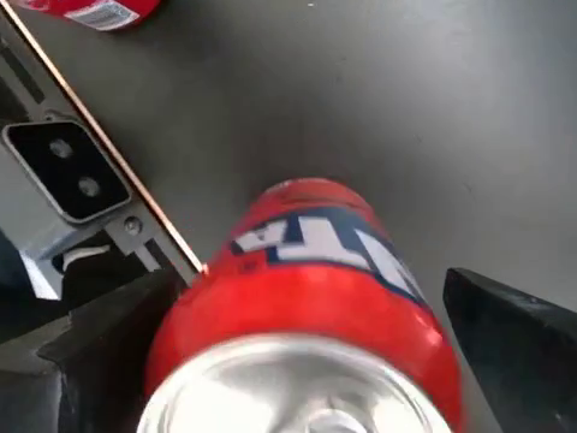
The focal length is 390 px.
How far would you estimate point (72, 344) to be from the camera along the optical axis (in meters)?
0.063

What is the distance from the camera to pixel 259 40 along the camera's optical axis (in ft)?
0.522

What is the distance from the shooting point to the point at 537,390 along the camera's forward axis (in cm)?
7.8

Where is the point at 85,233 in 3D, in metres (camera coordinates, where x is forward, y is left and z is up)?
(0.142, 0.075, -0.006)

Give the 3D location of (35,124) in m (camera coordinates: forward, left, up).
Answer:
(0.142, 0.094, 0.034)

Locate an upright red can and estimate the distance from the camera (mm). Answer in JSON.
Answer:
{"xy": [298, 325], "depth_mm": 54}

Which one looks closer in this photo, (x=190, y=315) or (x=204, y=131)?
(x=190, y=315)

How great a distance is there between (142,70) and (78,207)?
68mm

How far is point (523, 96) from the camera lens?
155 mm

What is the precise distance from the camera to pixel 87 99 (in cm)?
17.3

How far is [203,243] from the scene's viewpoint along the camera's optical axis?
0.184 metres

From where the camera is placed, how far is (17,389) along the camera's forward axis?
0.050 metres

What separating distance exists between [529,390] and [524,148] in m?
0.112

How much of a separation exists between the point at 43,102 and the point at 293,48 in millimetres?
115

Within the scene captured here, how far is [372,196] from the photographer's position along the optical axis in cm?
17.1

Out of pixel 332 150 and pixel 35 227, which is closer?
pixel 35 227
